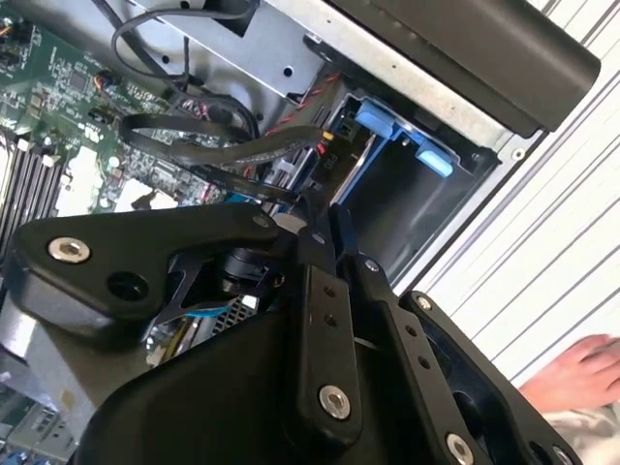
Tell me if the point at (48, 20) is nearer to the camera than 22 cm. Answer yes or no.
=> No.
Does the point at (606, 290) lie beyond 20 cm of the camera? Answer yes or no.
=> Yes.
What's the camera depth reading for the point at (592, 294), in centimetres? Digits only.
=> 37.0
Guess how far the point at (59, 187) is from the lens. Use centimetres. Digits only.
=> 32.6
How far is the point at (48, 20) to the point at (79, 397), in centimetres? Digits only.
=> 32.6
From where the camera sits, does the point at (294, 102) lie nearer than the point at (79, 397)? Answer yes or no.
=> No.
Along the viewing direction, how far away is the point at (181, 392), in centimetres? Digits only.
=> 6.3
